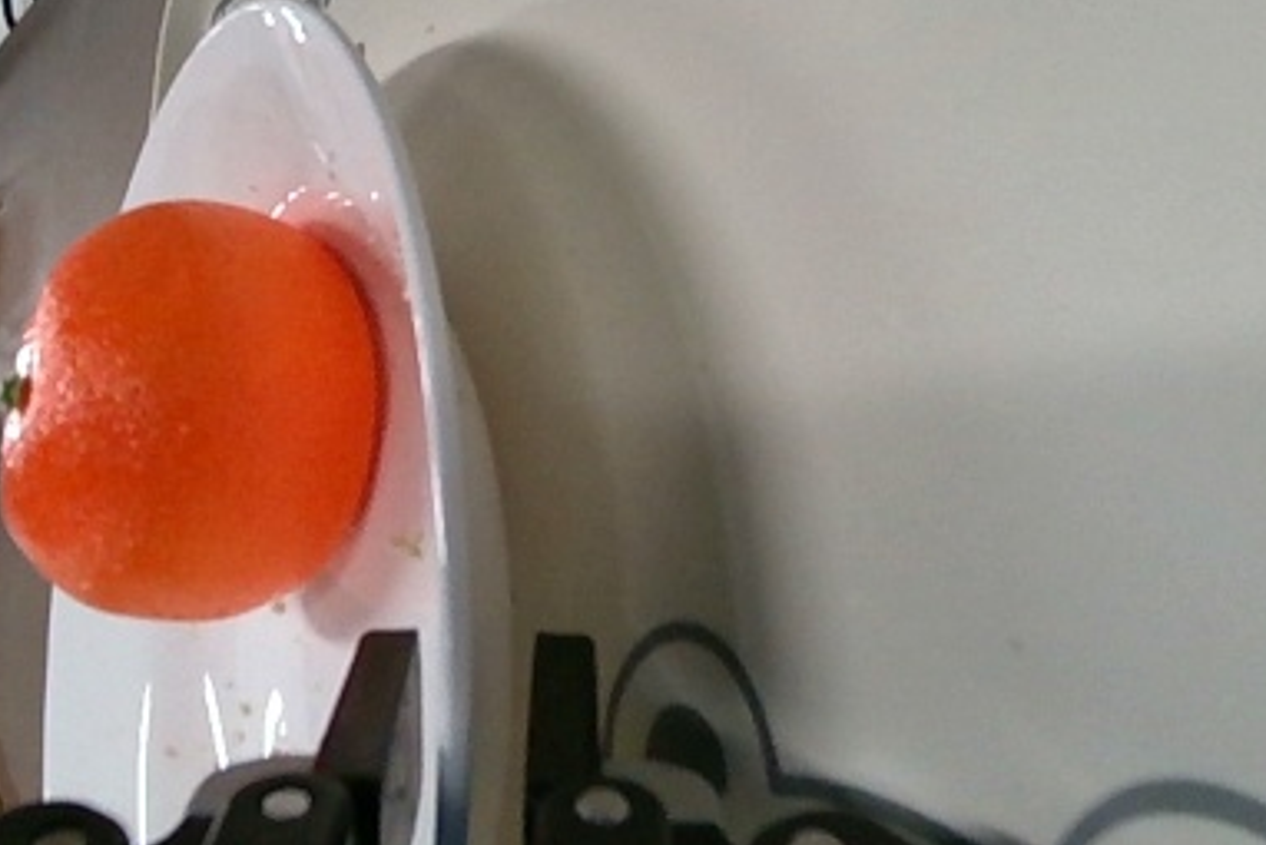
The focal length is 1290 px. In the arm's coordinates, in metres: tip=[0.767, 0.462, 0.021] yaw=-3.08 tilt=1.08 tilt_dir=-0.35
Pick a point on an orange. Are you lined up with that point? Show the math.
Orange: at (197, 392)
Spot straight below the gripper: (584, 705)
Offset right in the picture ≈ -0.043 m
Offset up in the picture ≈ 0.045 m
Picture right, in the arm's axes = (cos(yaw), sin(yaw)) = (cos(-3.08), sin(-3.08)) = (-0.998, -0.062)
Picture up, in the arm's axes = (-sin(yaw), cos(yaw)) = (0.062, -0.998)
Move = offset right × picture right + offset up × picture up = -0.043 × (-0.998, -0.062) + 0.045 × (0.062, -0.998) = (0.046, -0.042) m
New position = tip + move = (0.767, 0.462) + (0.046, -0.042) = (0.813, 0.420) m
Distance to move = √(0.046² + (-0.042)²) = 0.062 m
Lined up (within 0.02 m)? 0.062 ≥ 0.02, so no
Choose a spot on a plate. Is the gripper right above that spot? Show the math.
Plate: at (270, 124)
Spot straight below the gripper: (584, 705)
Offset right in the picture ≈ -0.064 m
Offset up in the picture ≈ 0.098 m
Picture right, in the arm's axes = (cos(yaw), sin(yaw)) = (cos(-3.08), sin(-3.08)) = (-0.998, -0.062)
Picture up, in the arm's axes = (-sin(yaw), cos(yaw)) = (0.062, -0.998)
Move = offset right × picture right + offset up × picture up = -0.064 × (-0.998, -0.062) + 0.098 × (0.062, -0.998) = (0.070, -0.094) m
New position = tip + move = (0.767, 0.462) + (0.070, -0.094) = (0.837, 0.368) m
Distance to move = √(0.070² + (-0.094)²) = 0.117 m
Lined up (within 0.02 m)? 0.117 ≥ 0.02, so no
